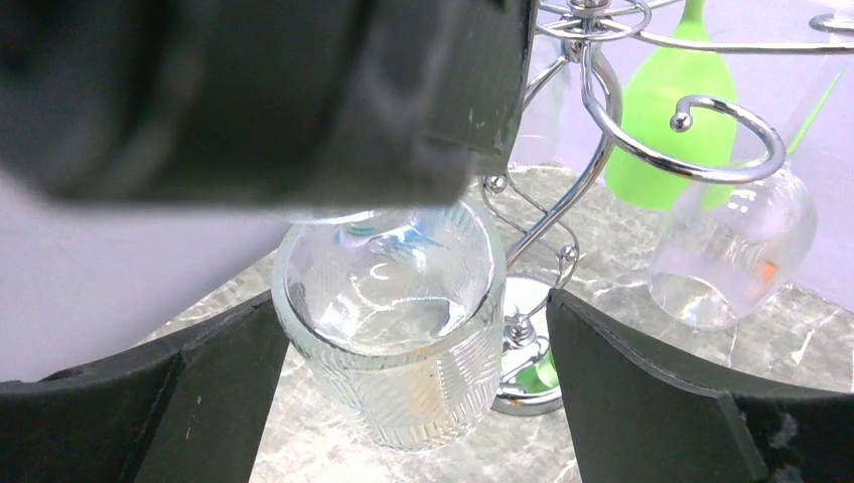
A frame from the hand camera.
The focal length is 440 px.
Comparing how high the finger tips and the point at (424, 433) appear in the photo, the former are higher.
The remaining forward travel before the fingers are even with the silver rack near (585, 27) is 120 millimetres.
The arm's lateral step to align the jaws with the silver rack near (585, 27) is 74 millimetres right.
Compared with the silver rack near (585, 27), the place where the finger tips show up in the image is lower.
